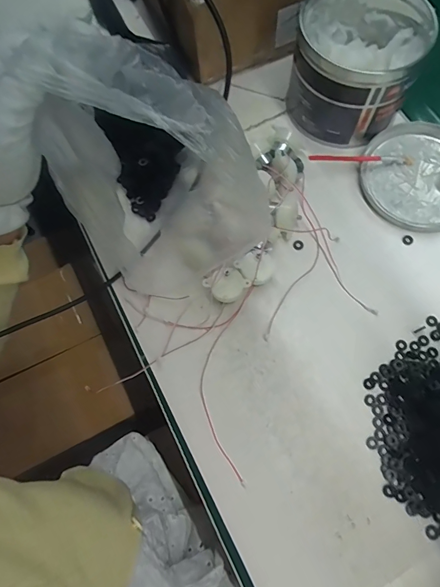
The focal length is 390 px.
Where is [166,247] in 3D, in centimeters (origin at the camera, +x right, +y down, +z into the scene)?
(-5.3, -4.6, 38.0)

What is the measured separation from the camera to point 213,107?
0.256 meters

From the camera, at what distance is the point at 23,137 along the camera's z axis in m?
0.232

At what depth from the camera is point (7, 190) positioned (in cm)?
26.4

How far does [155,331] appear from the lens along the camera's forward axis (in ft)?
1.244

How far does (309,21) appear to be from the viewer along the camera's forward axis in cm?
40.0

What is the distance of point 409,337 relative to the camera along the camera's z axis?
0.369 metres

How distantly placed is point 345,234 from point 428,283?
0.094 m

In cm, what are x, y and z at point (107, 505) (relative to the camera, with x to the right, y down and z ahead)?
(-8.7, 16.5, 30.7)

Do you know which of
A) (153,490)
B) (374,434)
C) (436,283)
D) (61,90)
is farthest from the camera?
(153,490)

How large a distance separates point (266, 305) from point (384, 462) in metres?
0.172

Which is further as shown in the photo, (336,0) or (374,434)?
(336,0)

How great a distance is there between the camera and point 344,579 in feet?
1.023

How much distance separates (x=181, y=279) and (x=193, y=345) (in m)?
0.064

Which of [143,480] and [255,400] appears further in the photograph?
[143,480]

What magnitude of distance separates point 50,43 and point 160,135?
0.660 feet

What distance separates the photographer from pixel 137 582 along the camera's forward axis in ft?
0.853

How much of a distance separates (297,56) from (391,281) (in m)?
0.251

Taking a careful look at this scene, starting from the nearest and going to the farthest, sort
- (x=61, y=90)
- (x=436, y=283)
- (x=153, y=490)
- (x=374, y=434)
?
(x=61, y=90) < (x=374, y=434) < (x=436, y=283) < (x=153, y=490)

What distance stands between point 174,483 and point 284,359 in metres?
0.227

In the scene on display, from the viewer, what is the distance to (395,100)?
1.241ft

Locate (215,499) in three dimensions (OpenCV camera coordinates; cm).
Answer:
(-0.4, 17.3, 33.0)

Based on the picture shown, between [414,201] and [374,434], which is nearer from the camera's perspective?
[374,434]
